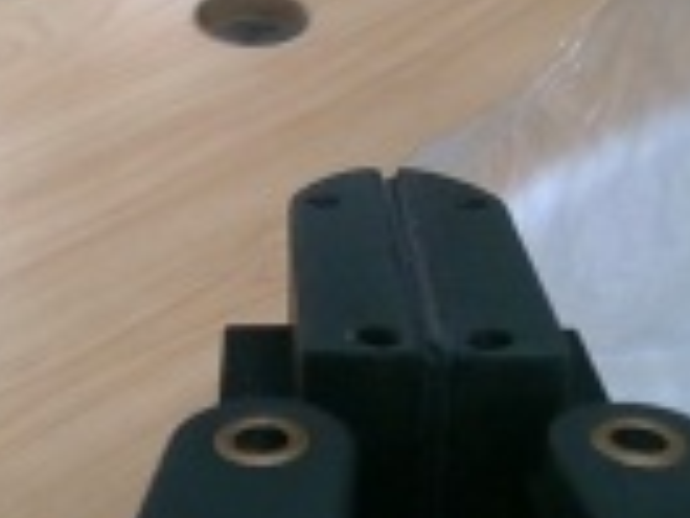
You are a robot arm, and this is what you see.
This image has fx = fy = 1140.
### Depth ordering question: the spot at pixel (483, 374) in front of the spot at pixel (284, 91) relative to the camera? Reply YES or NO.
YES

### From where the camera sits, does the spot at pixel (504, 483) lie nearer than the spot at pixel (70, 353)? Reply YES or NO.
YES

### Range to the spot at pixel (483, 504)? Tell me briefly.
The depth of the spot at pixel (483, 504) is 8.8 cm.

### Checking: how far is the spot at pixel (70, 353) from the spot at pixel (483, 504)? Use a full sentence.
The vector from the spot at pixel (70, 353) to the spot at pixel (483, 504) has a length of 26.5 cm.

